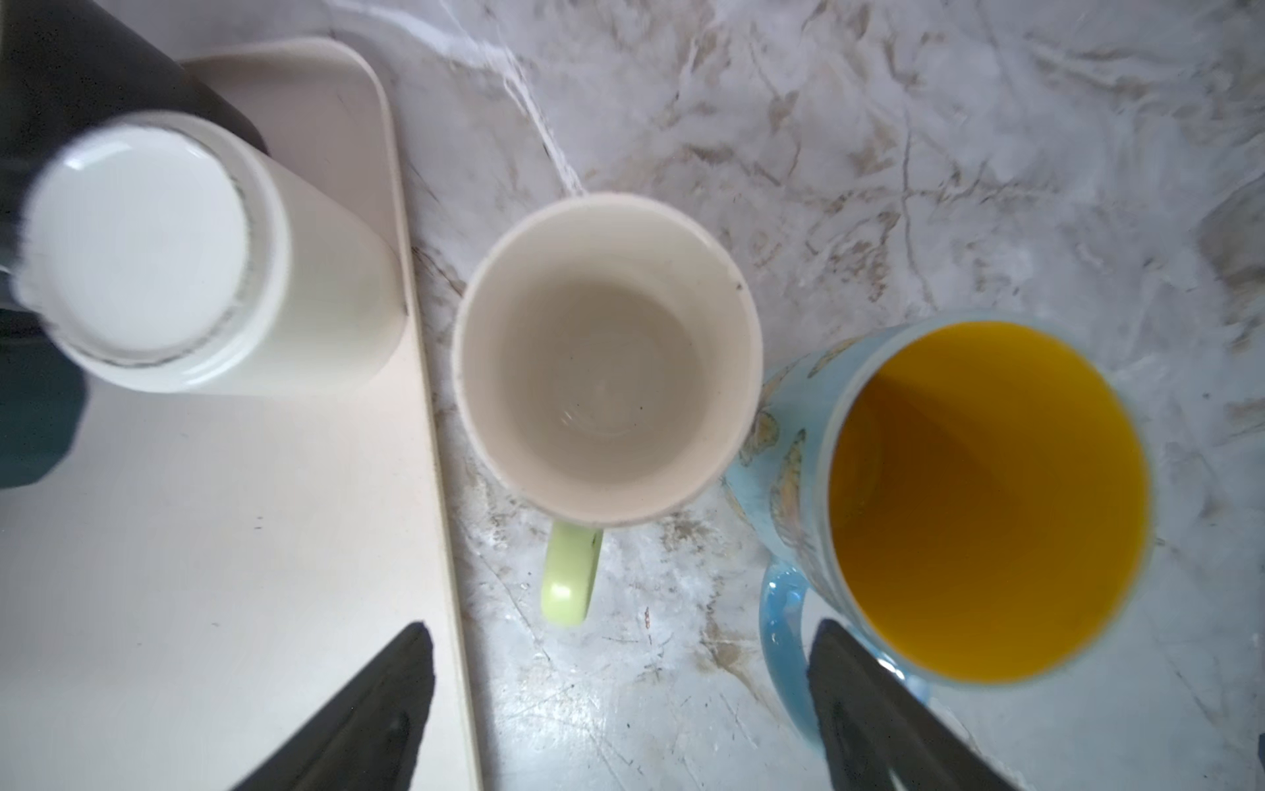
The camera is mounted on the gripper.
Operator: Please work out how wide the white cup at (595,399) is.
Robot: Width-wise, the white cup at (595,399) comes in at 8.0 cm.
Operator: Checking: how far is the white cup at (595,399) from my camera right now?
Robot: Along the camera's viewing axis, the white cup at (595,399) is 21.8 cm out.
